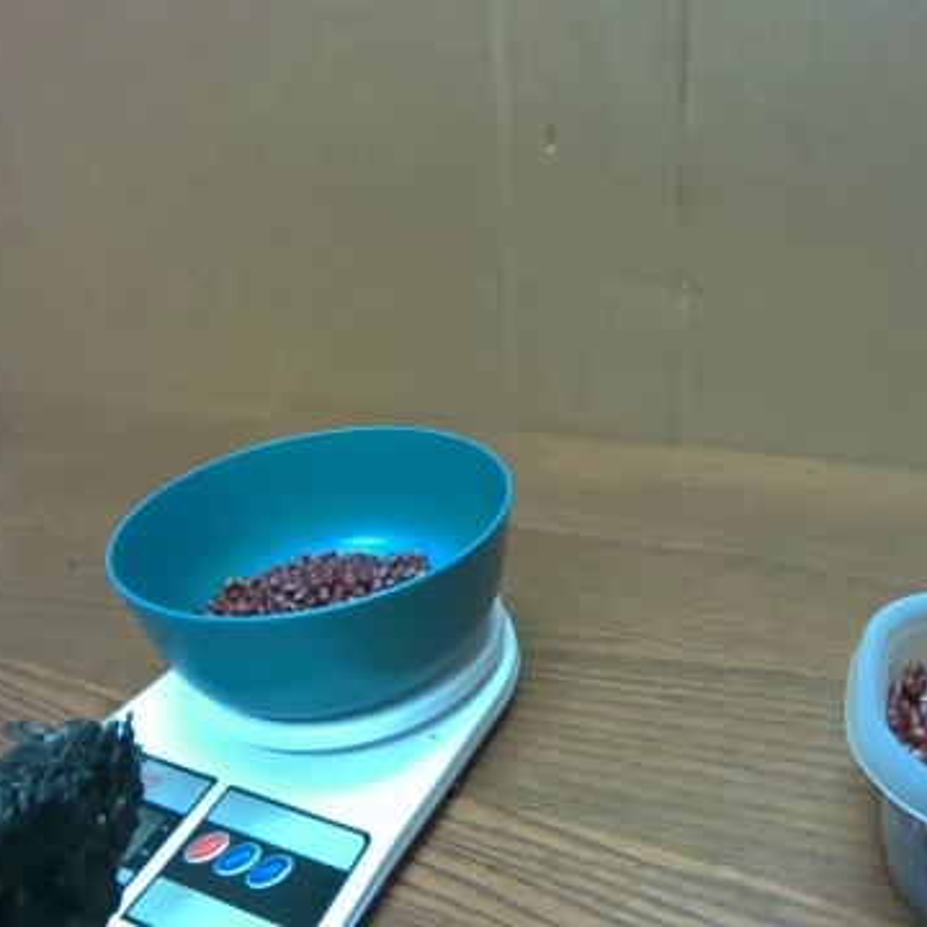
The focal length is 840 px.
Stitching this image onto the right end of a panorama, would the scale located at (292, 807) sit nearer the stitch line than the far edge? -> Yes.
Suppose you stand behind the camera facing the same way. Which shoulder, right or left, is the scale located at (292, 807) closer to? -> Left.
